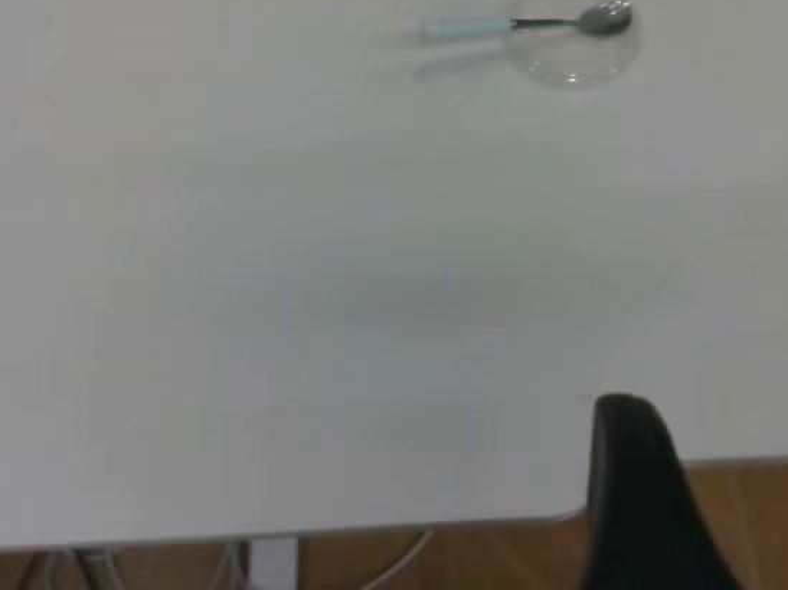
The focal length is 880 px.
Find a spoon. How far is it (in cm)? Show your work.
Location: (611, 17)
Edges: (428, 39), (632, 13)
Span in the image = √((632 − 428)² + (39 − 13)²) = 206 px
Physical span ≈ 13.4 cm
Distance from the camera = focal length × physical span ÷ span in the image = 880 × 13.4 ÷ 206 = 57.2 cm
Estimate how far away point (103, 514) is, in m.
0.446
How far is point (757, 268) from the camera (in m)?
0.505
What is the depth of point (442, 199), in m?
0.523
